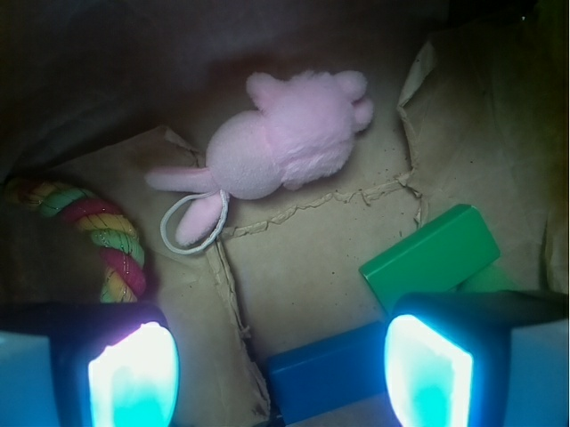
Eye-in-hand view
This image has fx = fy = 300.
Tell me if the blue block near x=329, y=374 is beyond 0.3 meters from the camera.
no

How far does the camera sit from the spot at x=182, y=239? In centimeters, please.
13.7 centimeters

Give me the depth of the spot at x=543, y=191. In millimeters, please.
140 millimeters

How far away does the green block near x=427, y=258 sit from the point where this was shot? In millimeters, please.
136 millimeters

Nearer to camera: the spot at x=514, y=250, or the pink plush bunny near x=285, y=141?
the pink plush bunny near x=285, y=141

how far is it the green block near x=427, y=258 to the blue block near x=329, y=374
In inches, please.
2.8 inches

